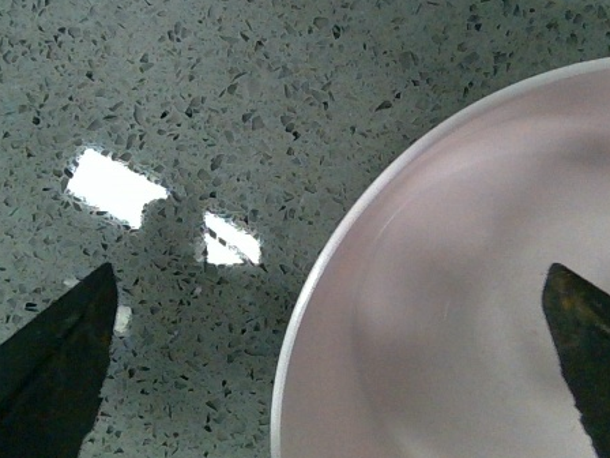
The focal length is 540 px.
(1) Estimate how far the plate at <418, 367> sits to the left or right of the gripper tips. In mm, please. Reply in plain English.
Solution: For the fingers to line up with the plate at <418, 367>, the hand should shift 25 mm right.
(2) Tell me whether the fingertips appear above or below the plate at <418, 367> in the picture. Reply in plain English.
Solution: In the picture, the fingertips are above the plate at <418, 367>.
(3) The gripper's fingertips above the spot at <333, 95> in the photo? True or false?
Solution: False.
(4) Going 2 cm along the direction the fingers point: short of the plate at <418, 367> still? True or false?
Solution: false
